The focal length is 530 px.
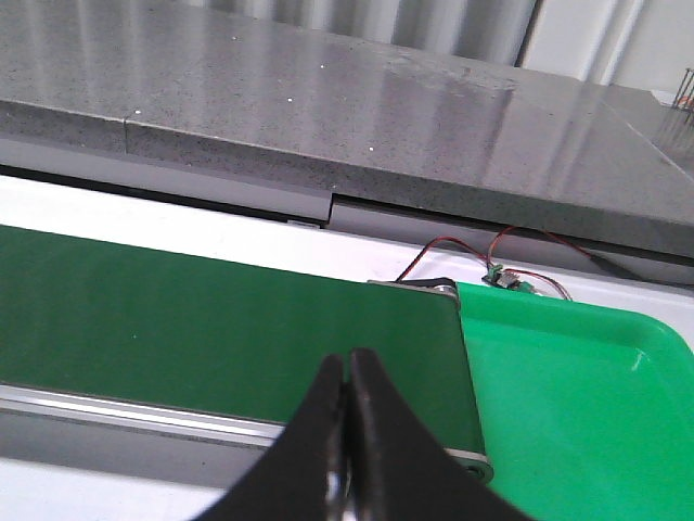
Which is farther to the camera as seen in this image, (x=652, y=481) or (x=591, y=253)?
(x=591, y=253)

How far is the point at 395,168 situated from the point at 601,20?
75.7cm

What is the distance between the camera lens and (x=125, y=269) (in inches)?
15.84

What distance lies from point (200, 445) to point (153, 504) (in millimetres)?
51

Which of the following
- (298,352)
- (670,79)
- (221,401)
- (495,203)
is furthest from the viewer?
(670,79)

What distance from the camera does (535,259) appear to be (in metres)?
0.639

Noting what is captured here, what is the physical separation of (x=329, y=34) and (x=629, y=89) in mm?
628

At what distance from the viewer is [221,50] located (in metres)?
0.850

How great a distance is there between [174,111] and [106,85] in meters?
0.103

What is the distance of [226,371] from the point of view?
1.114 feet

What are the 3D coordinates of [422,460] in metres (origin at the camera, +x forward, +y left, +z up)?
(0.072, -0.011, -0.029)

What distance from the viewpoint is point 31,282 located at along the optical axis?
37.6cm

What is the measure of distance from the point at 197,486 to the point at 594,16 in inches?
43.69

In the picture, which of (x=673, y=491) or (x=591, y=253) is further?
(x=591, y=253)

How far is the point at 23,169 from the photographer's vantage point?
613 mm

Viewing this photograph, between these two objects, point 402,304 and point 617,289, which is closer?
point 402,304

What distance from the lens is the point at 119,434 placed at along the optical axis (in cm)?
32.2

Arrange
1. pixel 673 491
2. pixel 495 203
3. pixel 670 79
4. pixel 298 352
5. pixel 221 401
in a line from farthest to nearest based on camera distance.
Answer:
pixel 670 79, pixel 495 203, pixel 673 491, pixel 298 352, pixel 221 401

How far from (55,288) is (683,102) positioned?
3.838 feet

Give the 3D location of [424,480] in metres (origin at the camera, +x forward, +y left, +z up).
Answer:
(0.067, -0.010, -0.029)

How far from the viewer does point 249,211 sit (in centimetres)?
63.2

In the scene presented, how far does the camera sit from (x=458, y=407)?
0.345 meters

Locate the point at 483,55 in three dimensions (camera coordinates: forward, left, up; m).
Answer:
(1.127, -0.293, 0.402)
